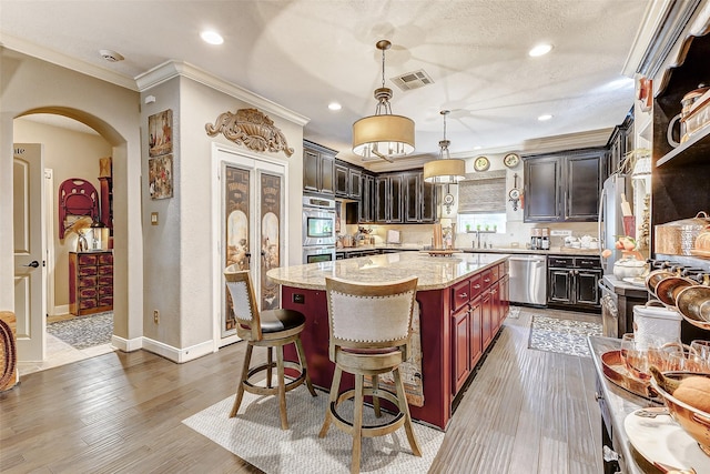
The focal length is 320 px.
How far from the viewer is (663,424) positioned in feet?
2.18

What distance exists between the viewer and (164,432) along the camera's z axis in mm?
2057

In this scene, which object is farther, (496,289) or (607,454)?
(496,289)

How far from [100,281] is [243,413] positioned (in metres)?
4.30

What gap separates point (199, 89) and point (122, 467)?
10.5ft

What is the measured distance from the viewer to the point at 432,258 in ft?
12.1

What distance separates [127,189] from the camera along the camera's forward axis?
11.4 ft

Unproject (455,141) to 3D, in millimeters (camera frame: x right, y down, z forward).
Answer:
(1778, -1689, 5715)

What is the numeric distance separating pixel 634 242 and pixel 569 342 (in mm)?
1689

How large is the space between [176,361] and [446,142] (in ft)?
13.3

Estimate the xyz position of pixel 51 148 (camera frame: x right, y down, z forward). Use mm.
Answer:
(-4631, -1355, 4926)

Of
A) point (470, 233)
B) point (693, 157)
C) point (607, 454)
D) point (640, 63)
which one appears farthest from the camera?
point (470, 233)

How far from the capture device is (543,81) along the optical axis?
344 cm

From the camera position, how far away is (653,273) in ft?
3.32

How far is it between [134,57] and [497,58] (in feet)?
11.0

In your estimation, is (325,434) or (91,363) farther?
(91,363)

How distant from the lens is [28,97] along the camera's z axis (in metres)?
2.81

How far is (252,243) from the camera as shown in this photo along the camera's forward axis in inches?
153

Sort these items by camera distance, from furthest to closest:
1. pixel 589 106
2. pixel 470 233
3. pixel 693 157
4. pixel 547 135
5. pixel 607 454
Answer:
pixel 470 233 > pixel 547 135 > pixel 589 106 > pixel 693 157 > pixel 607 454

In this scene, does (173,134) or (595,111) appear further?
(595,111)

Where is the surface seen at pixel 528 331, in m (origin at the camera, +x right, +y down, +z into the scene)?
(2.23, 1.21, 4.14)

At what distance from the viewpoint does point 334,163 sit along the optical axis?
221 inches

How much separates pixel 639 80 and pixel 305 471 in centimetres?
396
